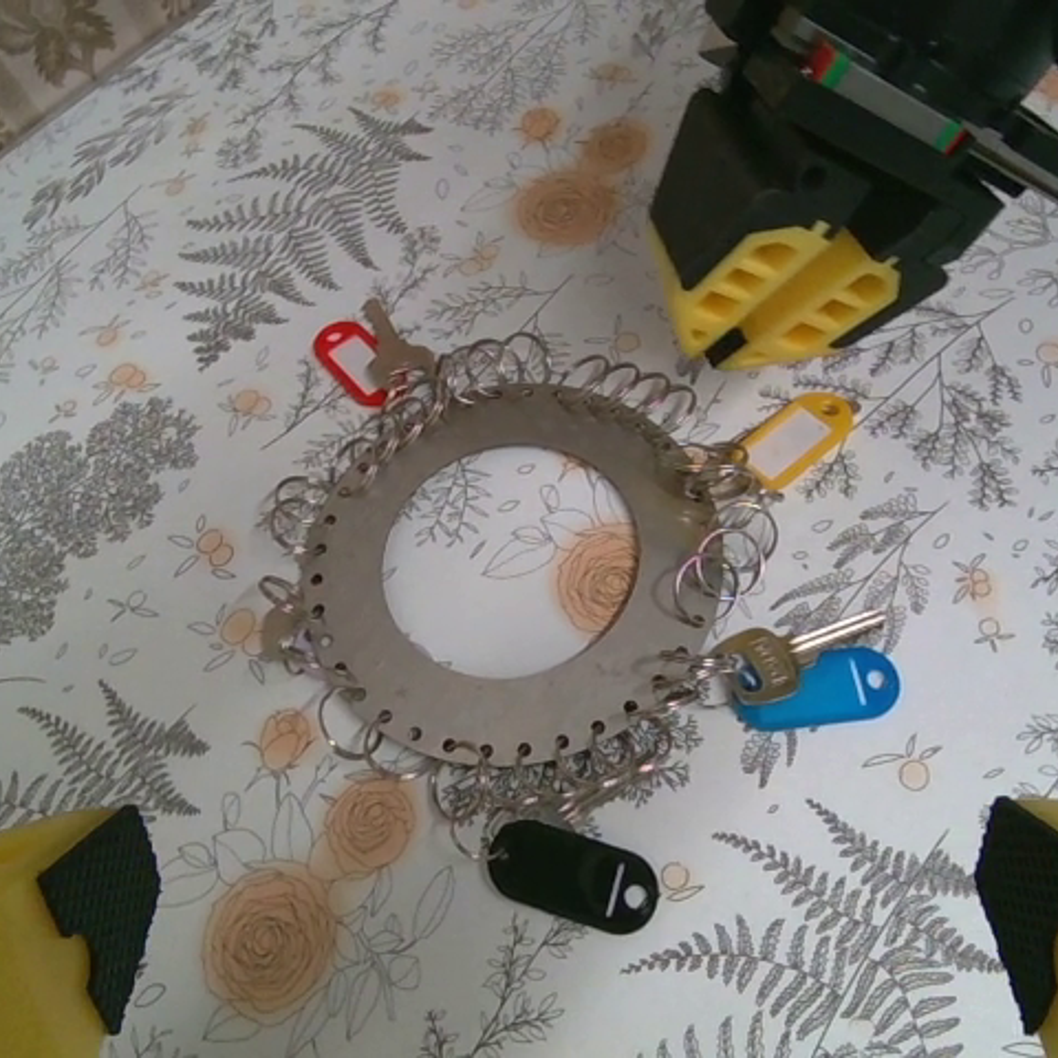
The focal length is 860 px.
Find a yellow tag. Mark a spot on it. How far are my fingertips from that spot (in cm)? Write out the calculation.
Where the fingertips would meet: pixel (564, 844), depth ≈ 9.4 cm
Yellow tag: pixel (799, 441), depth ≈ 29.1 cm
Forward = object depth − fingertip depth = 29.1 − 9.4 = 19.7 cm
Right of the fingertips ≈ 8.3 cm
Down from the fingertips ≈ -6.4 cm
Distance = √(forward² + right² + down²) = √(19.7² + 8.3² + (-6.4)²) = 22.3 cm
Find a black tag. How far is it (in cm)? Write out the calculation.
Position in the image: (574, 876)
Opposite edges: (493, 849), (656, 904)
Apparent size = √((656 − 493)² + (904 − 849)²) = 172 px
Actual size ≈ 4.8 cm
Depth = focal length × actual size / apparent size = 860 × 4.8 / 172 = 24.0 cm
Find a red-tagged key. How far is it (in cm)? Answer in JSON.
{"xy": [349, 360], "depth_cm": 33.7}
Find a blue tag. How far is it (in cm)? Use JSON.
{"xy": [816, 688], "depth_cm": 24.8}
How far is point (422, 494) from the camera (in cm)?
30.5
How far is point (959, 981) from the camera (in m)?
0.22
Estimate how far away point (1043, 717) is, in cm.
24.3
